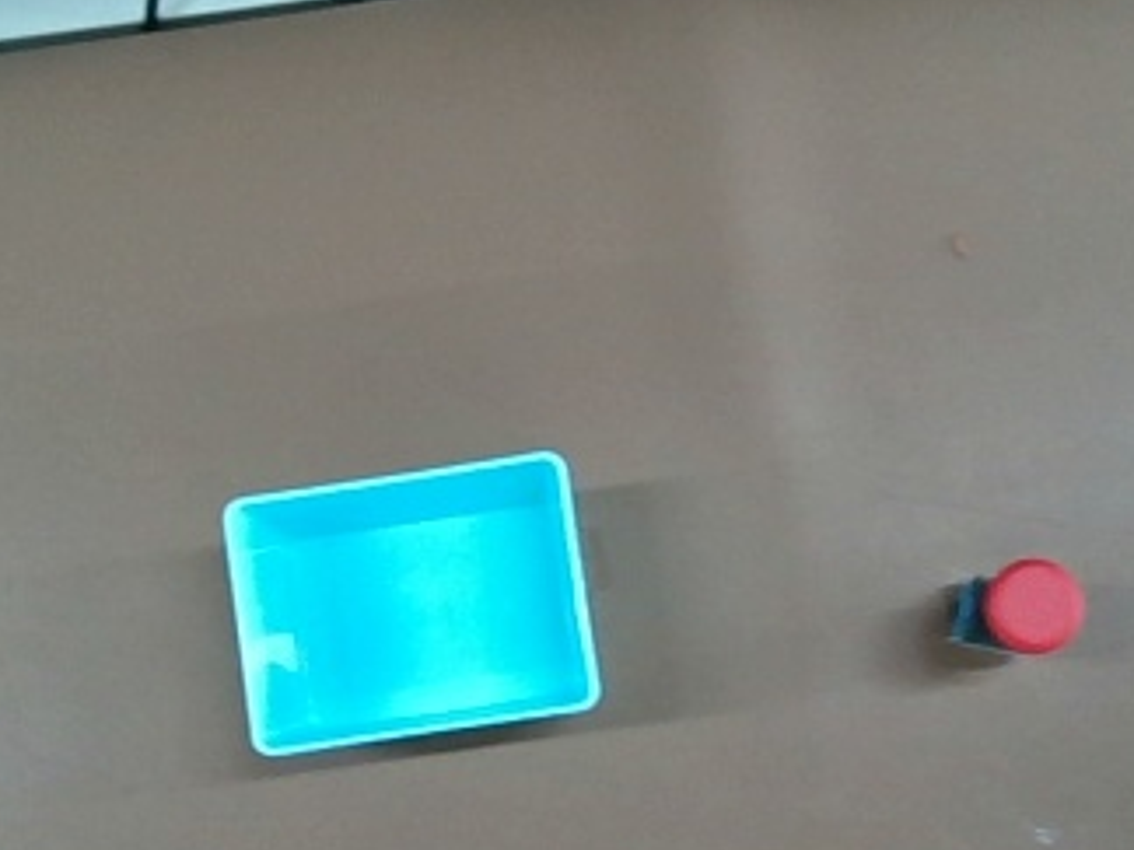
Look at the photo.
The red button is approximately 3.9 cm in width.
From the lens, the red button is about 54.2 cm away.
